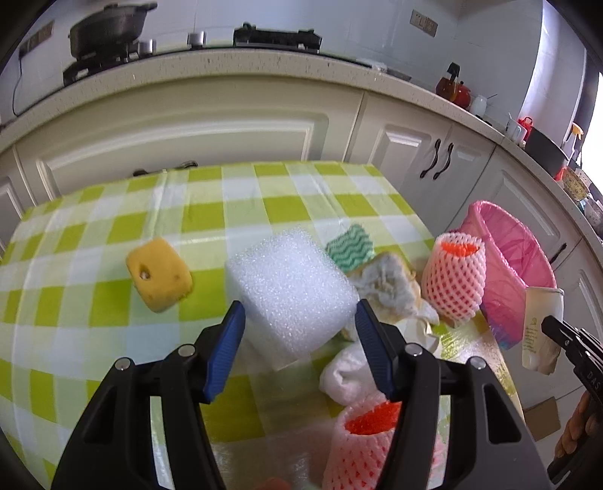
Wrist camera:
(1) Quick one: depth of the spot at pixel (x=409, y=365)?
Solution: 2.6 in
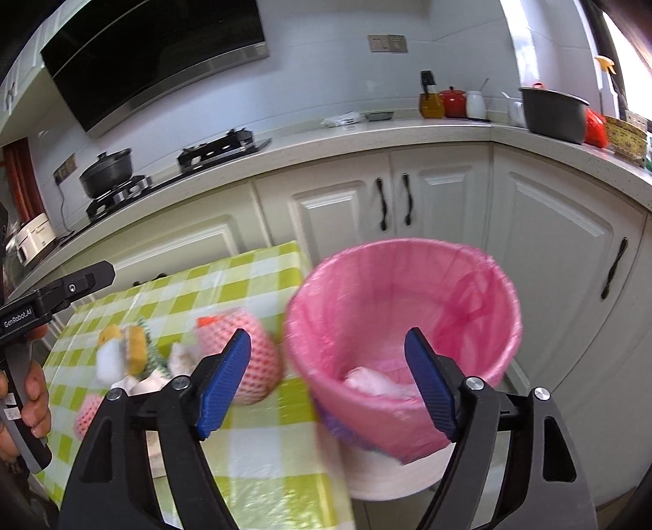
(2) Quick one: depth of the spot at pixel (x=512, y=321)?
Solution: 7.1 in
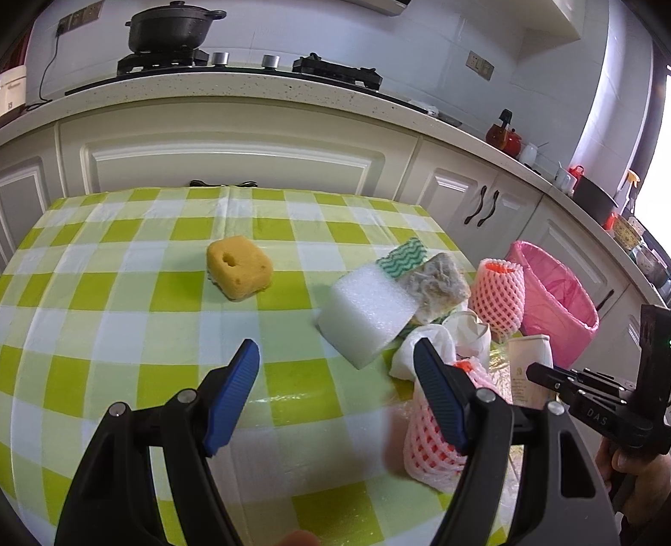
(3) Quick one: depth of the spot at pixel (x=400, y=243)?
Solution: 16.6 in
